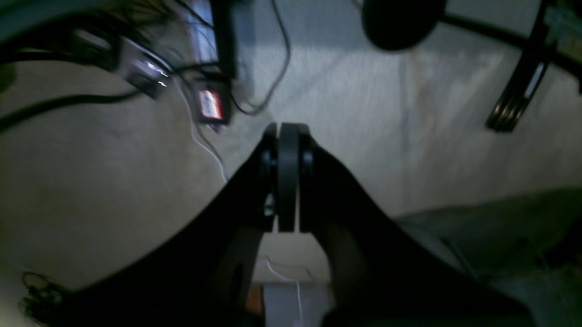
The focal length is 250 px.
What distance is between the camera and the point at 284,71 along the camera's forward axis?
24.7 cm

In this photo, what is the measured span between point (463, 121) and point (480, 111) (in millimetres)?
20

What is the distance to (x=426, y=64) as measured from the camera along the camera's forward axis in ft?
0.820

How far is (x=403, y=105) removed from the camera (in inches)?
10.89

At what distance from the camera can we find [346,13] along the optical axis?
0.720 ft

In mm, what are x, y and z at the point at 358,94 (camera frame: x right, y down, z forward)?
(72, -74, 266)

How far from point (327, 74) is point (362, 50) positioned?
0.039m

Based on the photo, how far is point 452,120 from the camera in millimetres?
292

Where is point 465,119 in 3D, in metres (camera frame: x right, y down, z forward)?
(0.205, -0.053, 0.292)

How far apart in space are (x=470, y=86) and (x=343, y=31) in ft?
0.511

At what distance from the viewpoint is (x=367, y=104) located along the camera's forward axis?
0.897 ft

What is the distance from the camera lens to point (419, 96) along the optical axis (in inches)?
10.69

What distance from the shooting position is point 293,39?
0.230m

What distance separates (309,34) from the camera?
22.8 centimetres

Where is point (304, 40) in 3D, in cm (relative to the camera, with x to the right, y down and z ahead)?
(1.2, -11.5, 23.1)
